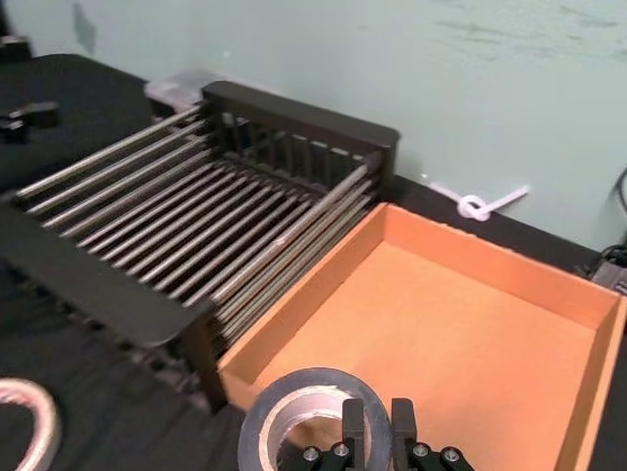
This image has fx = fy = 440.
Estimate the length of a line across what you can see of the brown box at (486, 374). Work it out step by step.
Physical size: about 20.2 cm
Edges: (288, 292), (599, 421)
Size in the image = sqrt((599 - 288)^2 + (421 - 292)^2) = 337 px
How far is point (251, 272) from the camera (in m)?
0.264
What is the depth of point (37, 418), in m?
0.268
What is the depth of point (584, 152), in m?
0.358
